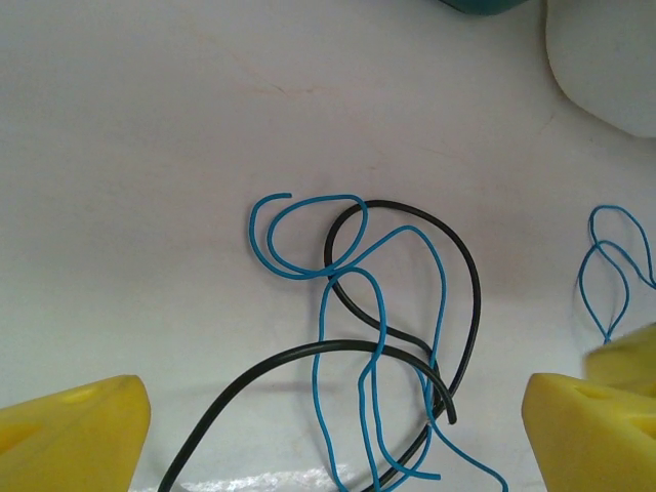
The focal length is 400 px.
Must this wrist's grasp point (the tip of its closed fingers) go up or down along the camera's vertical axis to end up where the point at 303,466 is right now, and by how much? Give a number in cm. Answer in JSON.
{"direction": "down", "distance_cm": 5.2}

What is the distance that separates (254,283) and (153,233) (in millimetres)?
39

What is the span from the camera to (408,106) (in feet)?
0.62

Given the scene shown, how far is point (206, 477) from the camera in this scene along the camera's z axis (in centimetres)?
13.9

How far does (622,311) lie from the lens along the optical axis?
10.62 inches

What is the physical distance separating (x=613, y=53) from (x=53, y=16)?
24.8 cm

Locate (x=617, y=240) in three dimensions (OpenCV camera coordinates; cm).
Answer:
(20.1, -0.4, 27.7)

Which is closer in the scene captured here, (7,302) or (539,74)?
(7,302)

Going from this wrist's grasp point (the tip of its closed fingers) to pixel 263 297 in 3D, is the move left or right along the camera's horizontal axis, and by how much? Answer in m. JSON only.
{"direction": "left", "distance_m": 0.026}

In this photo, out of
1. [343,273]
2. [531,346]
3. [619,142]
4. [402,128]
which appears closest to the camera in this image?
[343,273]

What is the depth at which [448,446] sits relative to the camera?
0.19 m

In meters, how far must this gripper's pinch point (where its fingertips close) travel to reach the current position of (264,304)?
0.06

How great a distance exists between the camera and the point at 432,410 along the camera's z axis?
18.5cm

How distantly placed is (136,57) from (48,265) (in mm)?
72

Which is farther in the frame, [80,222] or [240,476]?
[240,476]

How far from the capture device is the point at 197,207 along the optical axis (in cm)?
14.0

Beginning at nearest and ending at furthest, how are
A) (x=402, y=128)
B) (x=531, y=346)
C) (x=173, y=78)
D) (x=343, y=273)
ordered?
(x=173, y=78) < (x=343, y=273) < (x=402, y=128) < (x=531, y=346)

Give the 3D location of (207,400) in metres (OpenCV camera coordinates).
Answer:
(-0.042, 0.054, 0.140)

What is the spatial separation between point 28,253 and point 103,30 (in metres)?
0.07

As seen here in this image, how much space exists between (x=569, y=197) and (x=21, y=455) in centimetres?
28.0

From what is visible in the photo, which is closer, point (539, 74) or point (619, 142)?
point (539, 74)

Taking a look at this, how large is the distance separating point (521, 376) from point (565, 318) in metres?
0.05

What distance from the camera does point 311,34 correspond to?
0.538 feet

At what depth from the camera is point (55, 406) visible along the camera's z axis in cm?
7.6

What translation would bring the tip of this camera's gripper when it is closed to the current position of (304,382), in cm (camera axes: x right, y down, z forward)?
(-1.1, 1.9, 6.5)

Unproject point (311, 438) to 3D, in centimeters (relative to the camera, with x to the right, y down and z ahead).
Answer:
(-0.7, 7.6, 15.9)

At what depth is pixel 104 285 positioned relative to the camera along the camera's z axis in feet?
0.41
